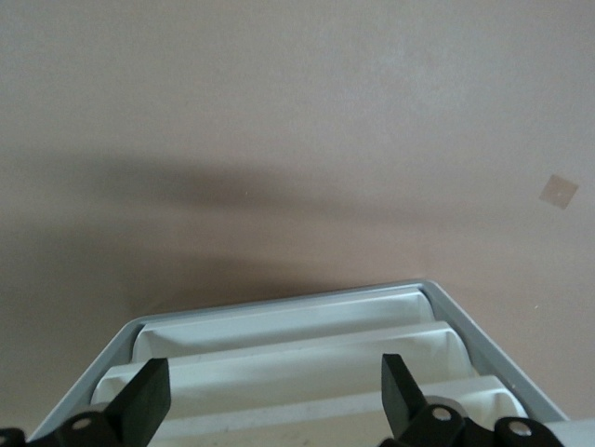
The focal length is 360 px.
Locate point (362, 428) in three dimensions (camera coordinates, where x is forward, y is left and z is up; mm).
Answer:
(188, -32, -105)

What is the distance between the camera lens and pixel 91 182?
0.297 m

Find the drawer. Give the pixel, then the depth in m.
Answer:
[307, 423], 0.186 m

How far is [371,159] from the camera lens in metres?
0.304

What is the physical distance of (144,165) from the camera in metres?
0.296

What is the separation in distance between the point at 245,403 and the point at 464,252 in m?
0.229

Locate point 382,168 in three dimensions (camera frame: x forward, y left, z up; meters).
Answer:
(0.306, -0.070, 0.050)

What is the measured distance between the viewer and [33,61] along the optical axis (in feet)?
0.884

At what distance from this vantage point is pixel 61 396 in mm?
352

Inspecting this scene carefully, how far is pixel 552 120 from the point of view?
11.87 inches

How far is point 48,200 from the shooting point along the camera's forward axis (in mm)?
299

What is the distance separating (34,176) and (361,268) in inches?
11.33

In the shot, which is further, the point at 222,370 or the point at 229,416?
the point at 222,370

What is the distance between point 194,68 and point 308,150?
0.108 metres

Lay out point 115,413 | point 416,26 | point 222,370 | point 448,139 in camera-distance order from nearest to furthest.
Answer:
point 115,413 → point 222,370 → point 416,26 → point 448,139

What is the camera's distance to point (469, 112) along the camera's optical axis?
0.296 m

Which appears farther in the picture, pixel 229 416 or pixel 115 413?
pixel 229 416

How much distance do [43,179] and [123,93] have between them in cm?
9.9
